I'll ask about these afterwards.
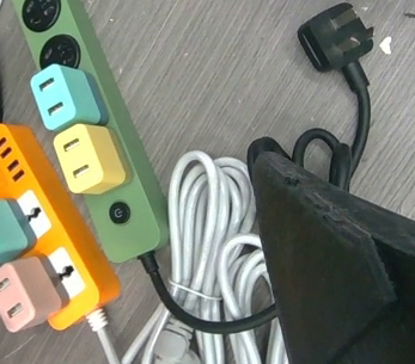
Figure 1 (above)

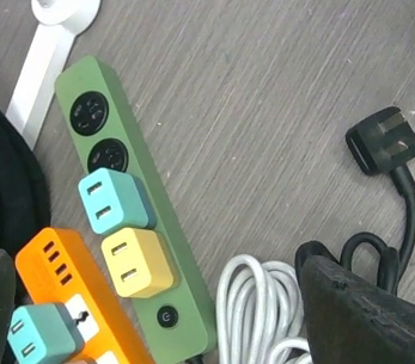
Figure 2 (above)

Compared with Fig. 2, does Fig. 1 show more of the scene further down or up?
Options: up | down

down

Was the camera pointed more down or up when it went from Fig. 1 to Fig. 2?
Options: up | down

up

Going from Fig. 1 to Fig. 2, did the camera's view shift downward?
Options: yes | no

no

